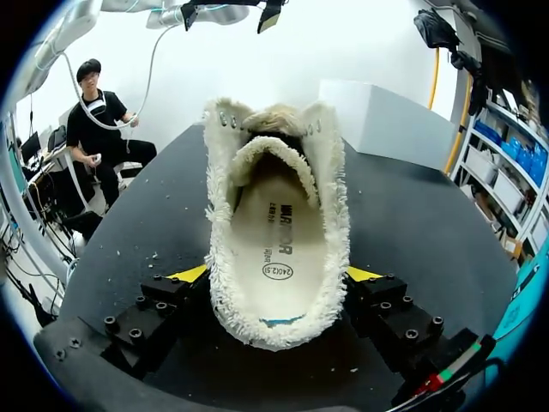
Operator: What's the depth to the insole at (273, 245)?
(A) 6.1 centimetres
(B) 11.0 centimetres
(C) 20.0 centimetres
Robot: B
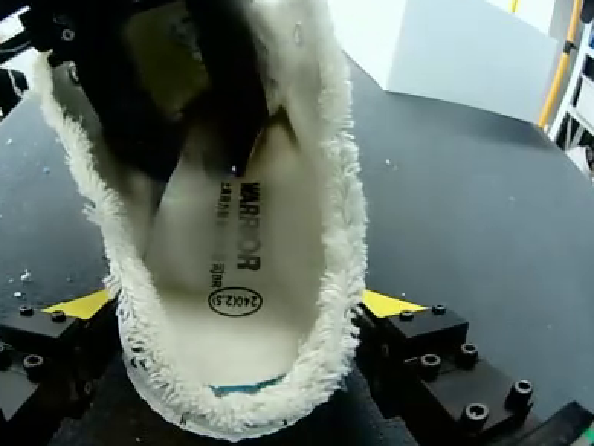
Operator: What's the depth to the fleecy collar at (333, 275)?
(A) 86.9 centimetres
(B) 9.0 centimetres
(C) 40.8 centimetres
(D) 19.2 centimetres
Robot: B
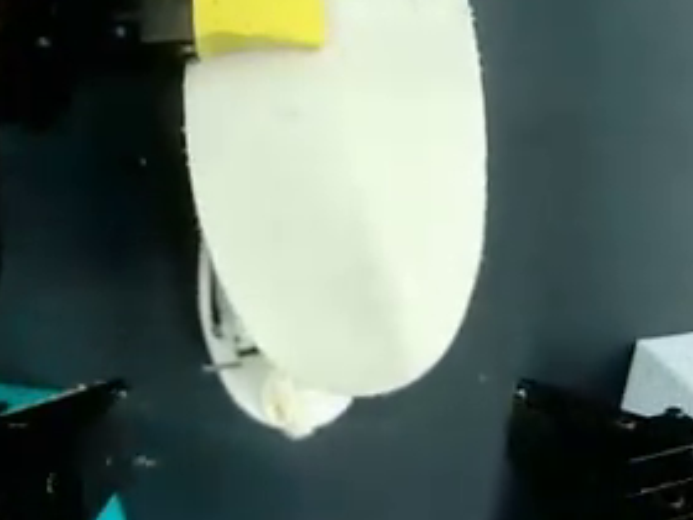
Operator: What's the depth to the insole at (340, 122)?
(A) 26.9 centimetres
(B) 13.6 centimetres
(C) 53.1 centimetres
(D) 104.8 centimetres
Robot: B
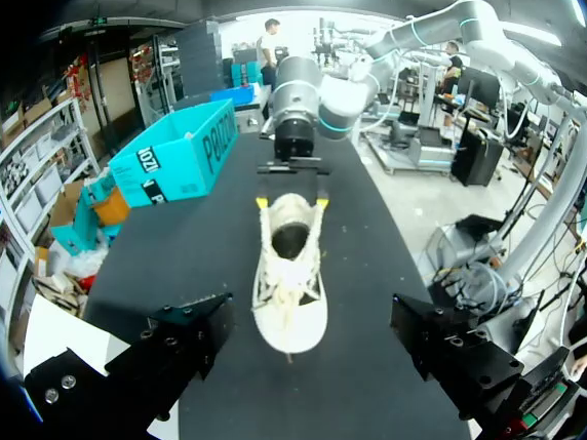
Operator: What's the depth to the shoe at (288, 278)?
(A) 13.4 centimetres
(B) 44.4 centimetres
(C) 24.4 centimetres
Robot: C
